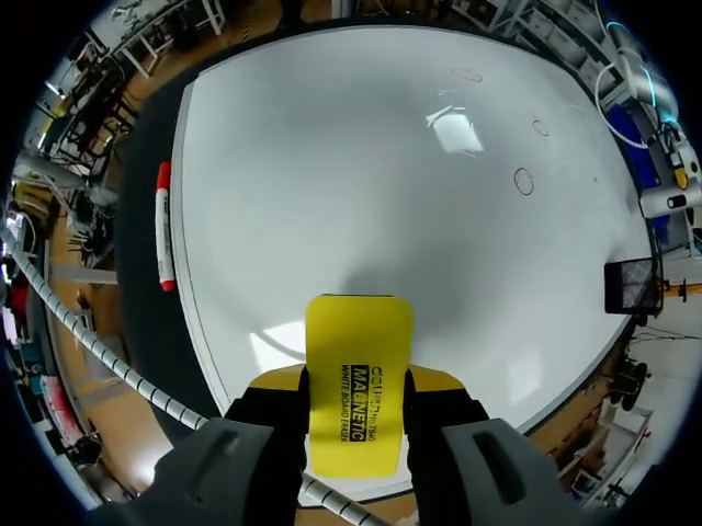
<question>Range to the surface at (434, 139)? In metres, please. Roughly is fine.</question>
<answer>It's about 0.18 m away.</answer>
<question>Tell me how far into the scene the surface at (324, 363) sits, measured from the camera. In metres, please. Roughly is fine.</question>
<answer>About 0.09 m from the camera.</answer>
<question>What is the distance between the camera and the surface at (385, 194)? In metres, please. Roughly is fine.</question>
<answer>I'd estimate 0.18 m.</answer>
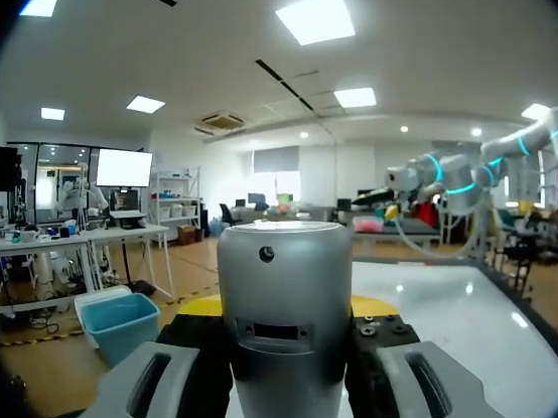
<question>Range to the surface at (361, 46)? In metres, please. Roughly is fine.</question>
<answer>It's about 1.69 m away.</answer>
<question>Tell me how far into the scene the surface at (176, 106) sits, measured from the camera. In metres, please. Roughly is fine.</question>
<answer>About 3.15 m from the camera.</answer>
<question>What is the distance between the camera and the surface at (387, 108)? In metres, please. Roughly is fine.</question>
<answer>I'd estimate 3.19 m.</answer>
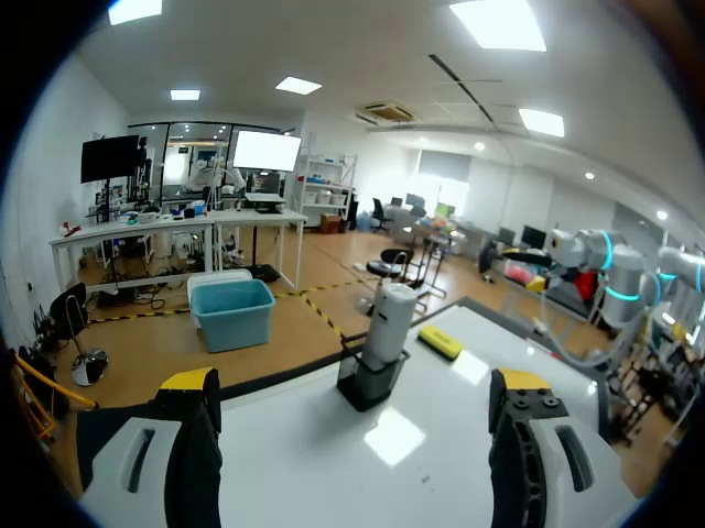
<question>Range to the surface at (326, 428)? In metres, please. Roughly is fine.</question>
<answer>It's about 0.28 m away.</answer>
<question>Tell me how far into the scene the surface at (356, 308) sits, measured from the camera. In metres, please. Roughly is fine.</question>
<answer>About 2.16 m from the camera.</answer>
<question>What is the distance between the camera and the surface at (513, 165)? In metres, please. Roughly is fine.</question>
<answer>I'd estimate 3.71 m.</answer>
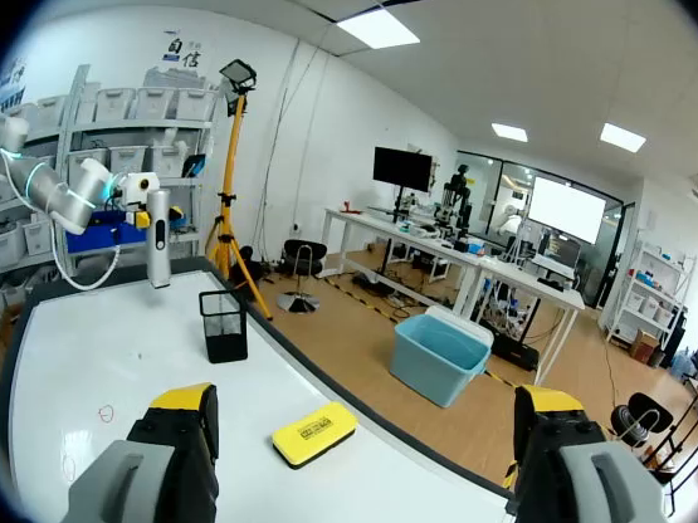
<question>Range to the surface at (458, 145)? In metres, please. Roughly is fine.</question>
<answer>It's about 5.34 m away.</answer>
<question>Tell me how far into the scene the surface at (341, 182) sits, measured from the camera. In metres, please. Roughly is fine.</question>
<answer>About 3.38 m from the camera.</answer>
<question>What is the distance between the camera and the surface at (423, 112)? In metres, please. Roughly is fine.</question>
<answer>I'd estimate 4.11 m.</answer>
